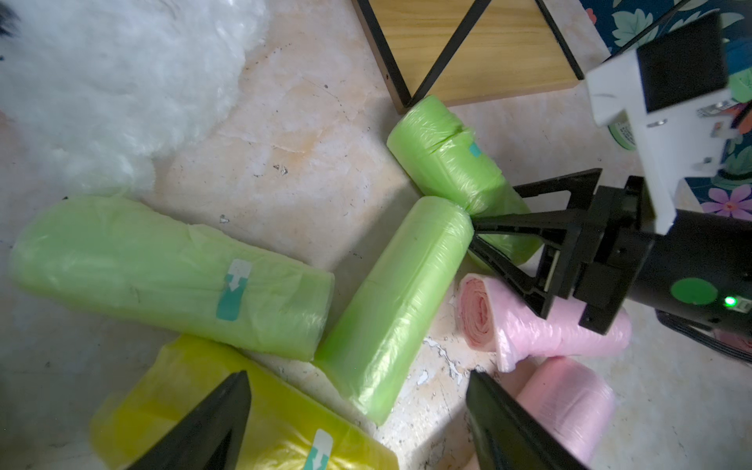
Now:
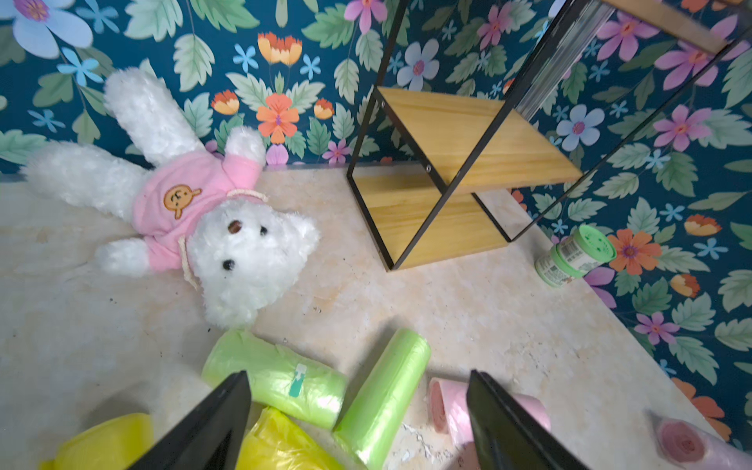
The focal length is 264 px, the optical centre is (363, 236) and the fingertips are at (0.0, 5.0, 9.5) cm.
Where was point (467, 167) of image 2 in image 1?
out of view
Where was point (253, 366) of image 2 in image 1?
[131, 268]
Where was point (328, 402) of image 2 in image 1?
[299, 319]
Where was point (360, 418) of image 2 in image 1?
[355, 343]
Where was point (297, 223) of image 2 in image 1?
out of view
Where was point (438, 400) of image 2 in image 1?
[475, 304]
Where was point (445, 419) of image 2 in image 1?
[490, 332]
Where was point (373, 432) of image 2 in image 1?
[378, 365]
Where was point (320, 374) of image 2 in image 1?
[280, 277]
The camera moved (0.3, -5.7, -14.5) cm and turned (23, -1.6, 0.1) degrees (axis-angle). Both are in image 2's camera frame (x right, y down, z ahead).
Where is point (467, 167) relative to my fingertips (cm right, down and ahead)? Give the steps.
In image 1: out of view, so can't triangulate
Depth ≈ 26.8 cm
Right of the camera ≈ 10.6 cm
Down from the camera ≈ -6.6 cm
From the fingertips = (right, down, depth) - fingertips = (10.6, -6.6, 26.8) - (0.0, 5.0, 9.5) = (10.6, -11.6, 17.3) cm
If I closed now, would that point be between the fingertips? no
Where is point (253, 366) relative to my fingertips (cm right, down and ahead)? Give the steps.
In image 1: (131, 268)
Lens distortion: small
Without the rotation = (131, 268) rotated by (-23, 1.6, -0.1) degrees = (112, 386)
Parallax in x = 112 - 253 = -141 px
Pixels from centre = 112 - 363 = -251 px
Depth = (focal length × move right - pixels from centre × move ahead) / parallax = (264 × 0.3 - (-251) × (-14.5)) / (-141) = (79.2 - 3639.5) / (-141) = -3560.3 / (-141) = 25.3 cm
Right of the camera ≈ -10.5 cm
Down from the camera ≈ 11.6 cm
From the fingertips = (right, down, depth) - fingertips = (-10.5, 11.6, 25.3) - (0.0, 5.0, 9.5) = (-10.5, 6.6, 15.8) cm
If I closed now, would that point be between the fingertips? no
